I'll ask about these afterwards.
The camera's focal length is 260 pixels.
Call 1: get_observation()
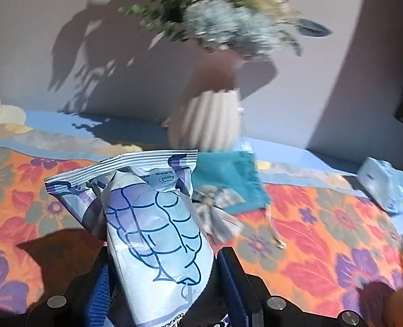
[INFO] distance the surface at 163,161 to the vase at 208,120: 165 mm
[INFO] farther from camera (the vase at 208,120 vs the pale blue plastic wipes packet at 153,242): the vase
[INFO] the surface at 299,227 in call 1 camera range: 306 mm
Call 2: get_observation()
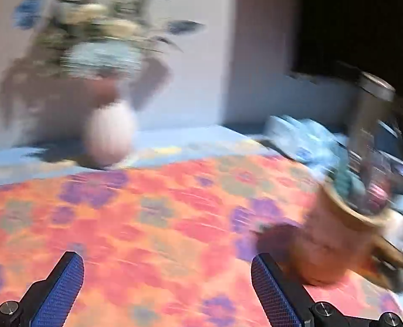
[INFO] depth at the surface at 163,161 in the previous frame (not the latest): 148 mm
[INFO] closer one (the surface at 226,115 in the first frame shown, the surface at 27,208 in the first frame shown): the surface at 27,208 in the first frame shown
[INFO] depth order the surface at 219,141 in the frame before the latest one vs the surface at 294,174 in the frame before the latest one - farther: the surface at 294,174 in the frame before the latest one
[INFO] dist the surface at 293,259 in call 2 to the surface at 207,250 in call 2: 111 mm
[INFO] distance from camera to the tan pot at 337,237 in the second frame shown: 232 mm
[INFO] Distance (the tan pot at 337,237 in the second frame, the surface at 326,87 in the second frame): 510 mm
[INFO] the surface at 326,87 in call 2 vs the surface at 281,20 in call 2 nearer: the surface at 281,20 in call 2
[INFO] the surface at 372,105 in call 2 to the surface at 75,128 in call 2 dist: 645 mm
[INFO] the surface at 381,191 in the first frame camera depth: 381 mm
